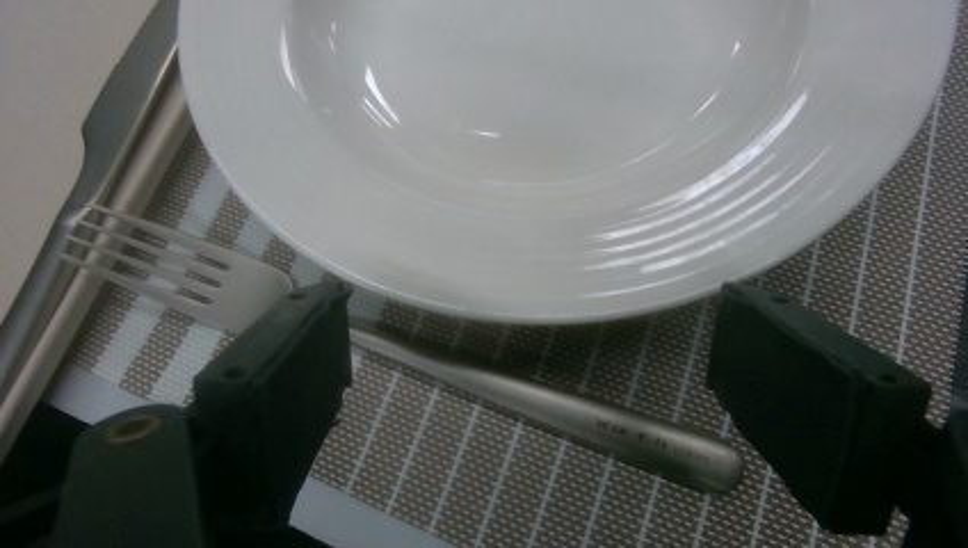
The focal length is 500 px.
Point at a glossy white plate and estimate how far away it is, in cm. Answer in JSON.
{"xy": [571, 147], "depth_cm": 14.9}
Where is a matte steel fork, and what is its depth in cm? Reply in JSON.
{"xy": [567, 409], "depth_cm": 13.4}
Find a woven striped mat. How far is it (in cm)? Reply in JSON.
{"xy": [866, 263], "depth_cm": 13.7}
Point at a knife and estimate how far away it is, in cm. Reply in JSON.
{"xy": [103, 147], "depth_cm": 17.3}
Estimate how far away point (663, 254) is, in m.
0.113
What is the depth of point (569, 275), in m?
0.114
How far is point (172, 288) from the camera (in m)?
0.158
